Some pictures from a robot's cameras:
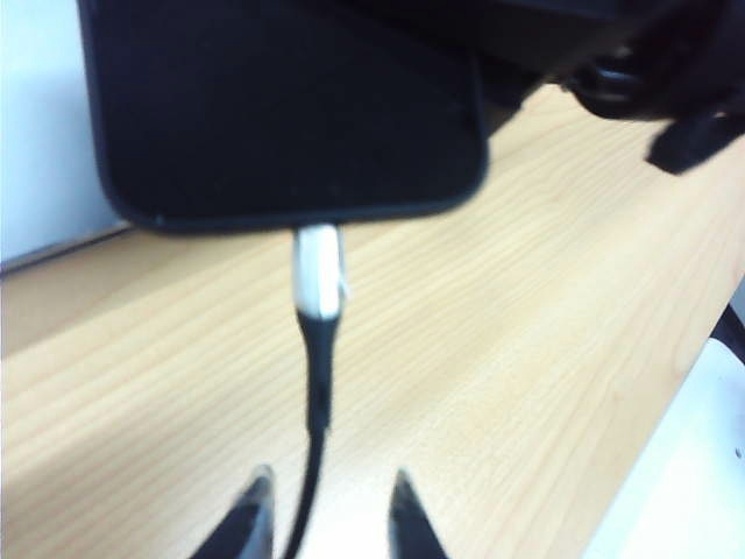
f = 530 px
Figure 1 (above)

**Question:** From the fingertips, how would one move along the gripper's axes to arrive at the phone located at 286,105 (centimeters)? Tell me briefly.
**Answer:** 1.1cm to the left, 5.8cm up and 4.9cm forward to reach the phone located at 286,105.

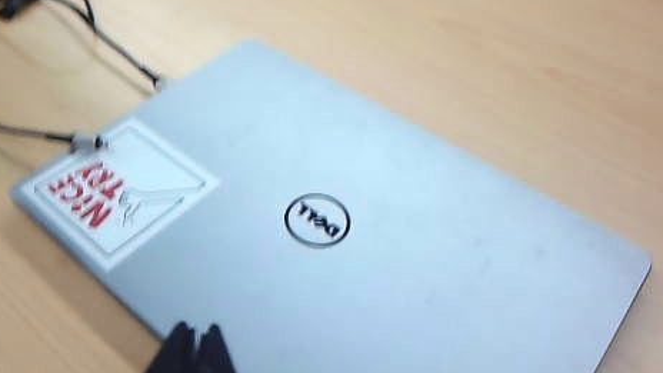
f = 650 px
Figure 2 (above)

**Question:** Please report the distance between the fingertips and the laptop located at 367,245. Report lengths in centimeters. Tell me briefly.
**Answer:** Distance is 30.0cm.

